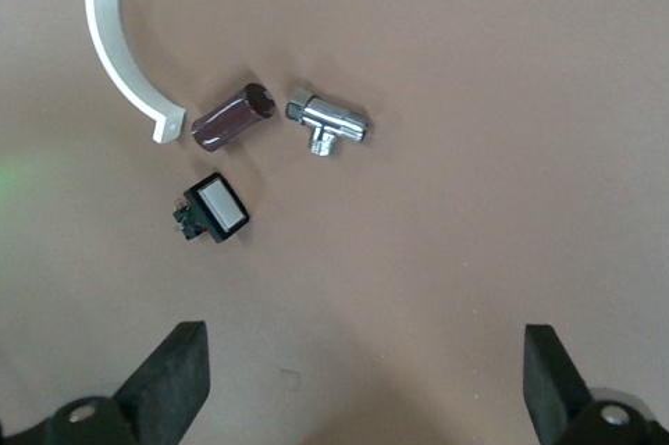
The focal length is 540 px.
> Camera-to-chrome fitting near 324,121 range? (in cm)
38.5
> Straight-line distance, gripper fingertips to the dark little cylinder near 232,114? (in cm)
27.3
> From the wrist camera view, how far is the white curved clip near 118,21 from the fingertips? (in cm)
37.6
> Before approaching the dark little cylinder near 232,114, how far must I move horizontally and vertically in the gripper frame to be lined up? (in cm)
left: 11.3; up: 6.8
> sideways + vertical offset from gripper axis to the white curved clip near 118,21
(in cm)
left: 21.4; up: 14.1
